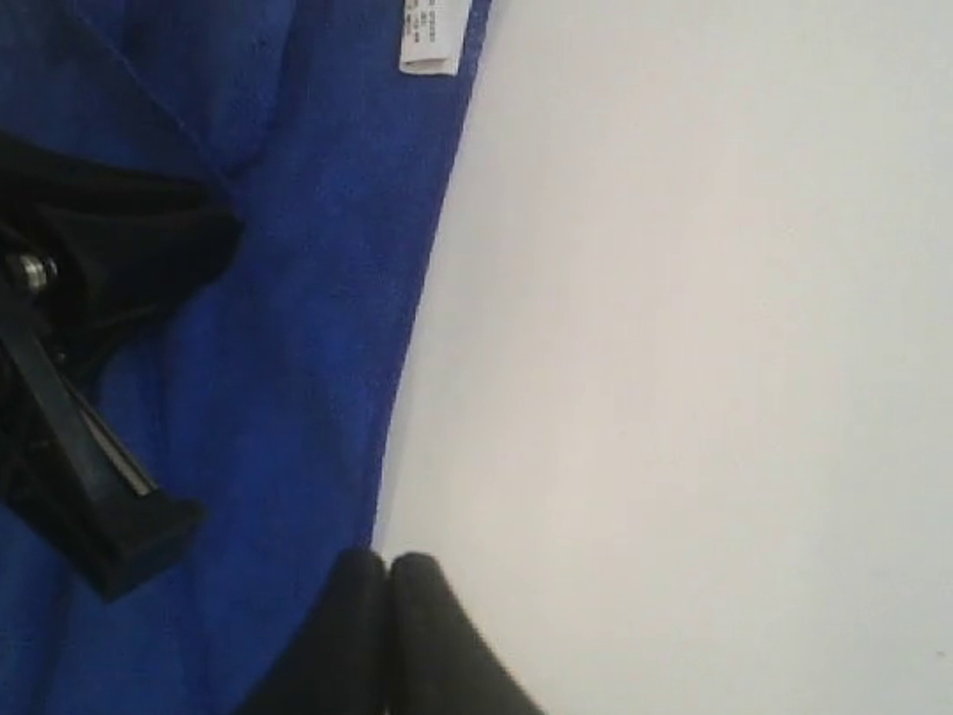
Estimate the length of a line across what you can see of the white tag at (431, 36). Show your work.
Real span: about 1.8 cm
Endpoints: (404, 34), (464, 39)
Span in the image = sqrt((464 - 404)^2 + (39 - 34)^2) = 60 px
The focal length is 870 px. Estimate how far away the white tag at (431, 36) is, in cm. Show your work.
Depth = focal length * real span / span in the image = 870 * 1.8 / 60 = 26.1 cm
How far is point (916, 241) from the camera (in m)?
0.21
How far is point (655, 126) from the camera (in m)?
0.23
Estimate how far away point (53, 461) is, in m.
0.17
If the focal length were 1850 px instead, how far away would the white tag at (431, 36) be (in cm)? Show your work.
Depth = focal length * real span / span in the image = 1850 * 1.8 / 60 = 55.5 cm
